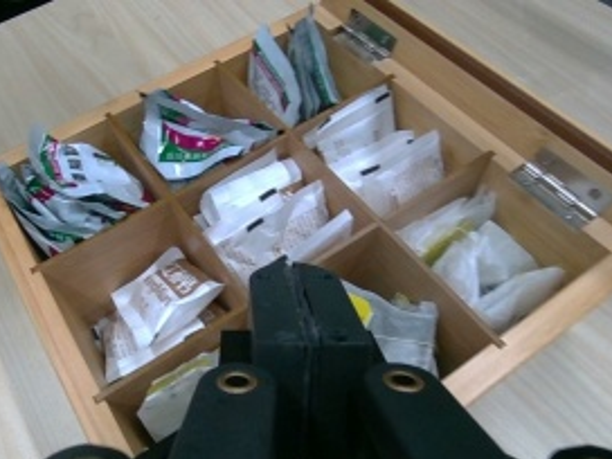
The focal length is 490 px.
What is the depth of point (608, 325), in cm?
26.4
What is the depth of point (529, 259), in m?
0.23
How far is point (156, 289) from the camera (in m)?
0.24
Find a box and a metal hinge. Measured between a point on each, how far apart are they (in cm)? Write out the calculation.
Box: at (505, 131), depth ≈ 23.5 cm
Metal hinge: at (547, 176), depth ≈ 22.4 cm
Gap across the image ≈ 2.8 cm
Depth gap = 23.5 − 22.4 = 1.1 cm
Total distance = √(gap across the image² + depth gap²) = √(2.8² + 1.1²) = 3.0 cm
